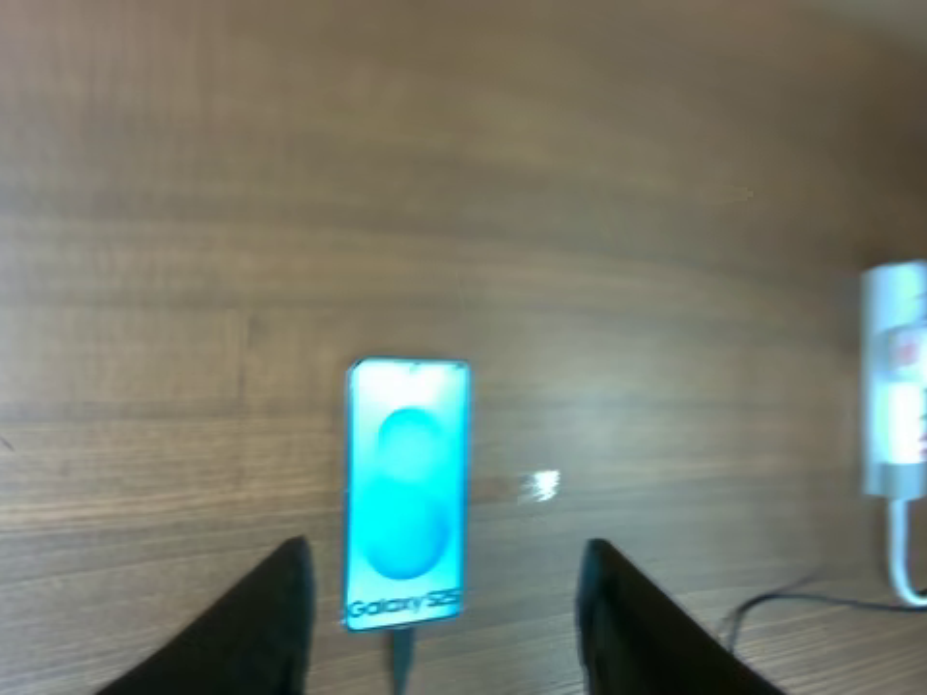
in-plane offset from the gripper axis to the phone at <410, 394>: left by 3cm; down by 10cm
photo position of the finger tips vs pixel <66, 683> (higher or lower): higher
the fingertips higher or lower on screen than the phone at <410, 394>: lower
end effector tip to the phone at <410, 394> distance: 25cm
